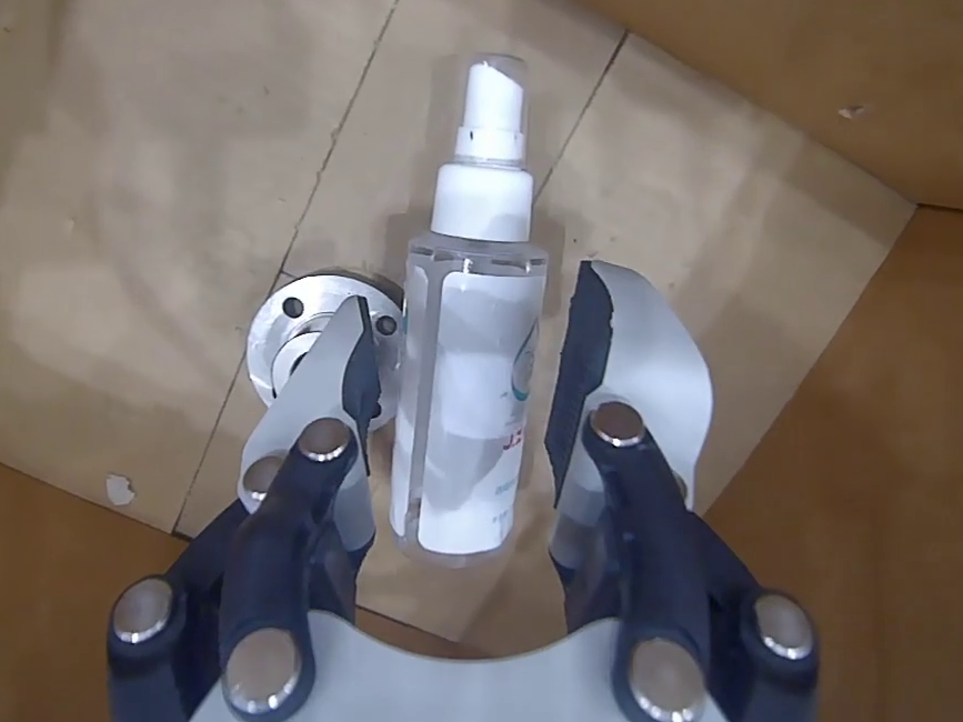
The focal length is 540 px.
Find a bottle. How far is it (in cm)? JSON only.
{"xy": [474, 274], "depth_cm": 12.6}
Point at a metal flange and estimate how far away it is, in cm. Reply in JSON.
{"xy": [287, 328], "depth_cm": 16.5}
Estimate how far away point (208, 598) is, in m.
0.072
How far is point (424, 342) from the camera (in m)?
0.133
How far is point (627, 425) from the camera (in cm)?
8.5
